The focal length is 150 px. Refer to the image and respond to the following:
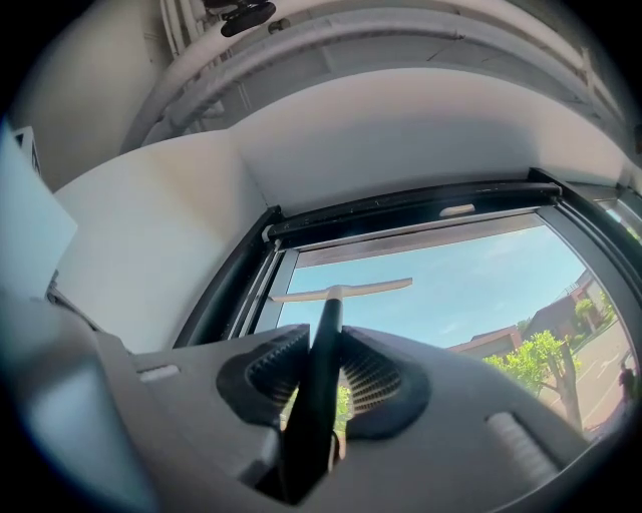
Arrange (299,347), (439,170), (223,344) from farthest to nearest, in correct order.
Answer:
(439,170) > (299,347) > (223,344)

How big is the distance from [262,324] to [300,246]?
162 millimetres

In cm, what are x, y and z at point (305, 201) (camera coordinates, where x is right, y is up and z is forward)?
(-5.6, 15.3, 41.1)

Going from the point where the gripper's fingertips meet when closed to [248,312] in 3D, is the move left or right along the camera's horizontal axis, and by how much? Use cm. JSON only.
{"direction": "left", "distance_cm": 11.0}

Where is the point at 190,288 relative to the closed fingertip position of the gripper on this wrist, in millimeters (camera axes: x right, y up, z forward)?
(-205, 3, 83)

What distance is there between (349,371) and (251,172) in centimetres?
46.9

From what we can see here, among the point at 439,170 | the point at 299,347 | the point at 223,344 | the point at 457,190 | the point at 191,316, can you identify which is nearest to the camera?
the point at 223,344

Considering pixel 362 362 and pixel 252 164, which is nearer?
pixel 362 362

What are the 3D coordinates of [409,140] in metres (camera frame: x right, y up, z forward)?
(0.197, 0.270, 0.278)

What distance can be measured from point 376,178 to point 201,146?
0.411 m

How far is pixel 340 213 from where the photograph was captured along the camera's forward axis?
28.3 cm

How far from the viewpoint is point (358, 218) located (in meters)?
0.270

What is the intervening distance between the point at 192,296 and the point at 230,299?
6.2 centimetres

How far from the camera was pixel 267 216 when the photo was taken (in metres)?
0.373

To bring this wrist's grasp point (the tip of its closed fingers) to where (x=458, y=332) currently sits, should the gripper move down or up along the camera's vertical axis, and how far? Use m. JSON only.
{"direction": "down", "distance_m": 0.077}

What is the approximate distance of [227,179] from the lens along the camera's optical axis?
11.48 inches

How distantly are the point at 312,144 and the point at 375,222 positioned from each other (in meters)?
0.244

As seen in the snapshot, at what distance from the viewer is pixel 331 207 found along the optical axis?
15.10 inches

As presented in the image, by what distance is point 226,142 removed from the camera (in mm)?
283

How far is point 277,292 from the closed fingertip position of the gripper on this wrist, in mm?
195

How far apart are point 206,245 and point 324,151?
32.7 cm

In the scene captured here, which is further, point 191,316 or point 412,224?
point 412,224

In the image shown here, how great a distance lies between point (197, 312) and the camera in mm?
179

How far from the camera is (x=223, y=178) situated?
0.920ft

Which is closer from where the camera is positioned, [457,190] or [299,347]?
[299,347]

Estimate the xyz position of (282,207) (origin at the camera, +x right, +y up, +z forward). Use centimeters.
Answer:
(-12.7, 14.3, 42.9)

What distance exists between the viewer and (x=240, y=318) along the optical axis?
195 millimetres
